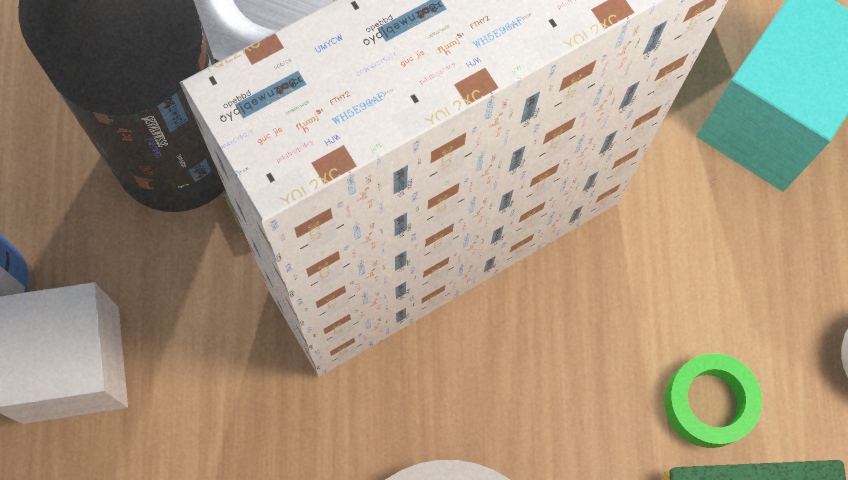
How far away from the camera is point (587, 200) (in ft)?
2.20

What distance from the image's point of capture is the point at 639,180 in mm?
733

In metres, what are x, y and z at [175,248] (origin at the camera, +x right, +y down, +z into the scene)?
(-0.143, 0.005, 0.716)

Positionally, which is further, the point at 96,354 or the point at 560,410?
the point at 560,410

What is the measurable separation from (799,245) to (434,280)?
229 mm

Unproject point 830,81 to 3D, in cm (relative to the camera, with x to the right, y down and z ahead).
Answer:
(21.5, -8.4, 65.9)

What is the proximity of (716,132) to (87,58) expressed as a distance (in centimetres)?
36.5

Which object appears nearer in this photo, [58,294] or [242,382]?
[58,294]

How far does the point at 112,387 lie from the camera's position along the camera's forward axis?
2.152 feet

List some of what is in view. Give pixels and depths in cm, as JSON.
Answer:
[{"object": "box", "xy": [786, 93], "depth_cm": 65.7}]

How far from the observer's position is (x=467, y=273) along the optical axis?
0.67 metres

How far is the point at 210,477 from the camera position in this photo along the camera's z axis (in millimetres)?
680

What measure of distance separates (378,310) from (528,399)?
11.8cm

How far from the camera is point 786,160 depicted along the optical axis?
2.285ft

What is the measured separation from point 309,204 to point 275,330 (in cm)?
29.1

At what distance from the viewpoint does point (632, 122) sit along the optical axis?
22.51 inches

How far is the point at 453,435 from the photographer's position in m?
0.69

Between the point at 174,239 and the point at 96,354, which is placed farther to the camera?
the point at 174,239
